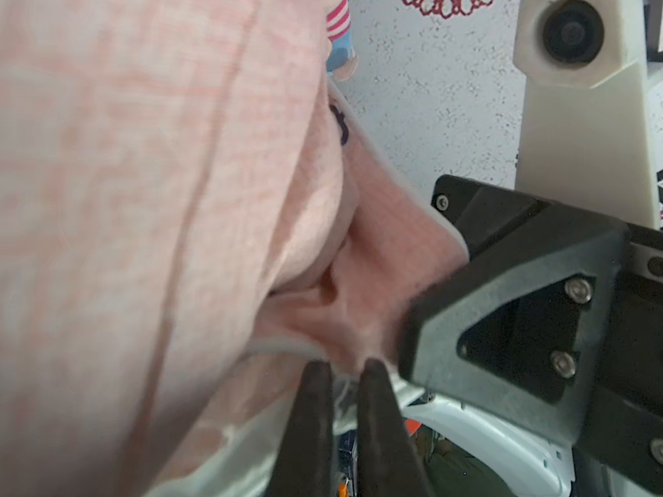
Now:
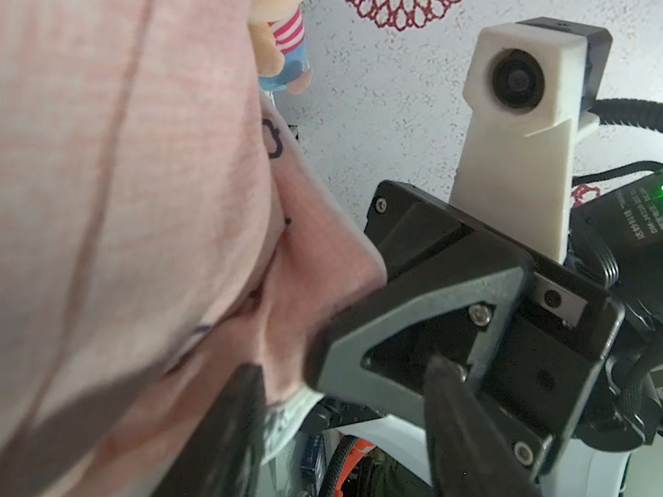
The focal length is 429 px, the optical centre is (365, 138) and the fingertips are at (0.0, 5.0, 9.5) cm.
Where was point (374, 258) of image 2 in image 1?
[452, 234]
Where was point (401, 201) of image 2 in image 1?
[464, 191]
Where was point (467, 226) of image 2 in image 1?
[543, 201]
